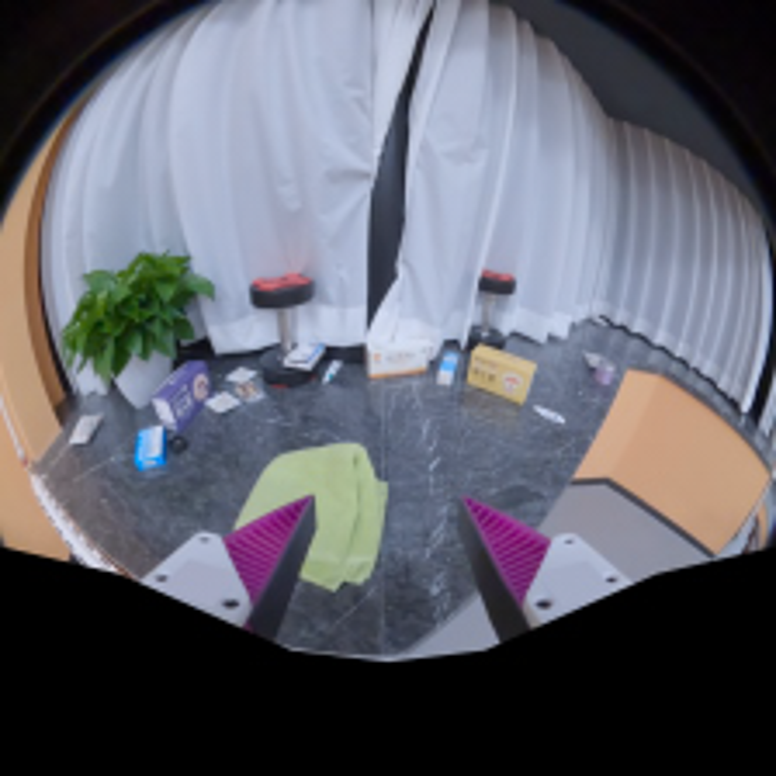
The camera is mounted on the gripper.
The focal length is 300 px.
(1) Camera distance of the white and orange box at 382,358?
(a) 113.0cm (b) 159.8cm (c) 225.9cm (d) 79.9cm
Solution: d
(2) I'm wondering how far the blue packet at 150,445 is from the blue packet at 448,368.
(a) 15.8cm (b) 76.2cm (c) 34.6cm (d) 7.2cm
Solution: b
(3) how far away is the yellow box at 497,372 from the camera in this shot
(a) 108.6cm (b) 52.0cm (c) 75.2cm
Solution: c
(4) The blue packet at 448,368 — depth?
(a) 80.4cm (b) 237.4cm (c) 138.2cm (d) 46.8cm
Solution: a
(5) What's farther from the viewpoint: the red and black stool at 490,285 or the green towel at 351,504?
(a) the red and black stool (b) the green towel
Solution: a
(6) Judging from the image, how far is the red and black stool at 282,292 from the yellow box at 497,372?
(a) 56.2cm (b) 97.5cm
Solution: a
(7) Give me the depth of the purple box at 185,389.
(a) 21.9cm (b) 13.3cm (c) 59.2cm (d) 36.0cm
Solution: c
